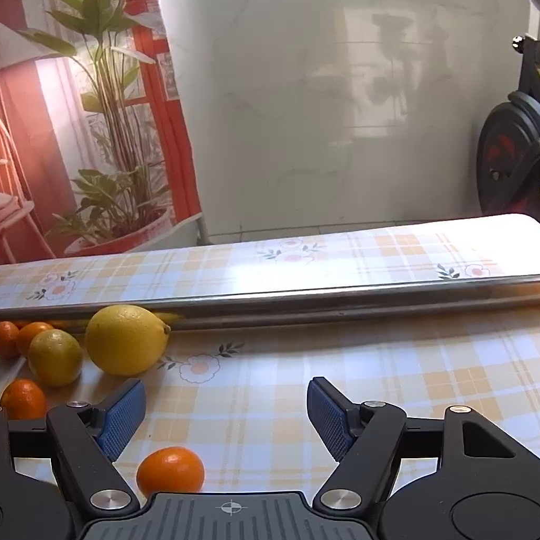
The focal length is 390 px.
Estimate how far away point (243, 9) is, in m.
1.016
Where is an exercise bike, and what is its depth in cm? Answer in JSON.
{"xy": [528, 147], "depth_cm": 76.1}
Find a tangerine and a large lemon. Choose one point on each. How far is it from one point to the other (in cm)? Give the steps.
Tangerine: pixel (170, 471), depth ≈ 19.4 cm
Large lemon: pixel (125, 340), depth ≈ 27.5 cm
Offset in the image plane ≈ 7.5 cm
Depth offset = 27.5 - 19.4 = 8.1 cm
Distance = sqrt(offset in the image plane^2 + depth offset^2) = sqrt(7.5^2 + 8.1^2) = 11.0 cm
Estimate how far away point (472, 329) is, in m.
0.269
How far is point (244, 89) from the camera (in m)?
1.180
